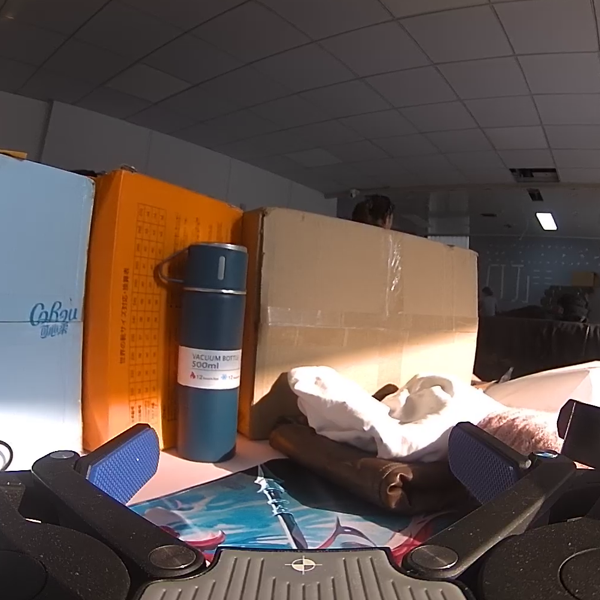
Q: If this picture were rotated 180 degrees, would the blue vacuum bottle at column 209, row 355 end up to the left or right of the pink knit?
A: Right.
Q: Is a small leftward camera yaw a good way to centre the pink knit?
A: No.
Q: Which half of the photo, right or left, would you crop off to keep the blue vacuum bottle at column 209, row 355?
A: Right.
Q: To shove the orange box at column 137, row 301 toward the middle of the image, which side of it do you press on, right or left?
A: Left.
